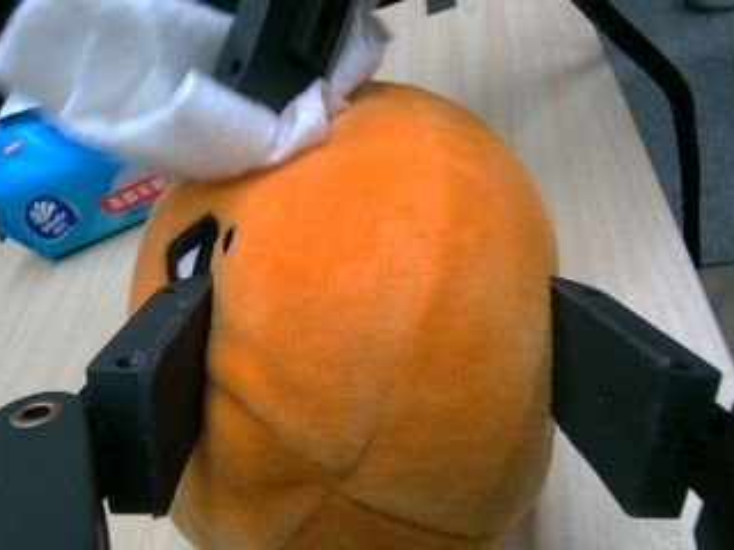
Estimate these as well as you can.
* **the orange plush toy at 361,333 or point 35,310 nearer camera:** orange plush toy at 361,333
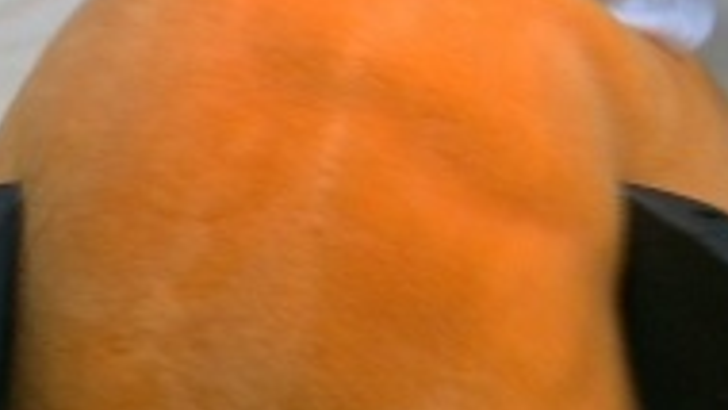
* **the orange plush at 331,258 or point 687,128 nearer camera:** orange plush at 331,258
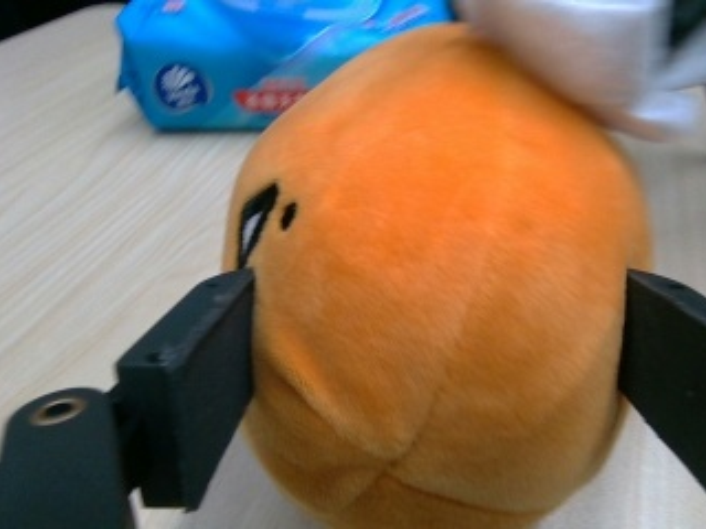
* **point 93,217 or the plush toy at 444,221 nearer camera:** plush toy at 444,221
